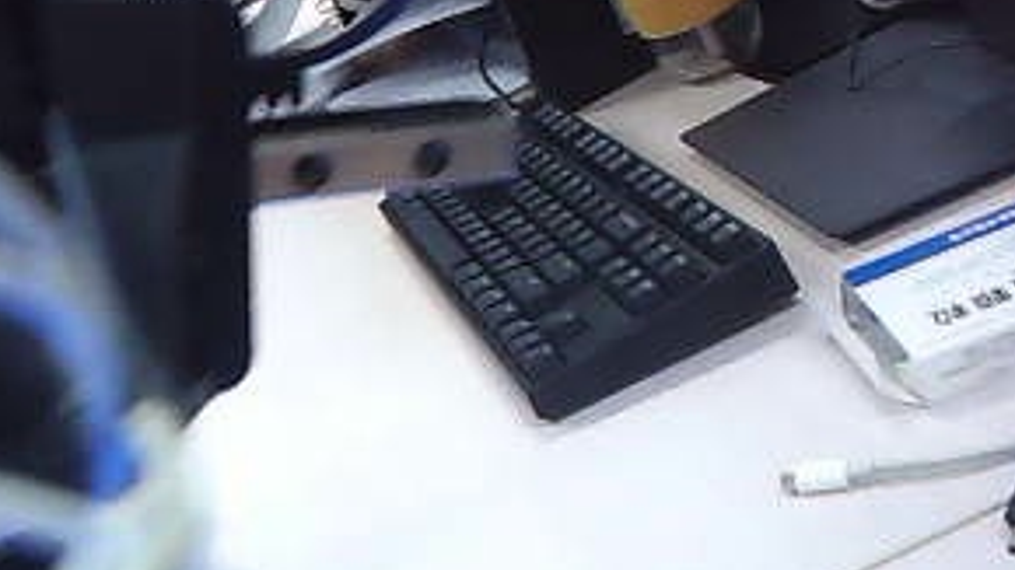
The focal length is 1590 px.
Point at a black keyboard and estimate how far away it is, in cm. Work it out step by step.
Location: (596, 274)
Edges: (475, 321), (687, 186)
Apparent size = √((687 − 475)² + (321 − 186)²) = 251 px
Real size ≈ 13.2 cm
Distance = focal length × real size ÷ apparent size = 1590 × 13.2 ÷ 251 = 83.6 cm
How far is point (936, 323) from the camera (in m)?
0.67
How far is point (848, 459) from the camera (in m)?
0.64
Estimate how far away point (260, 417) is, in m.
0.93
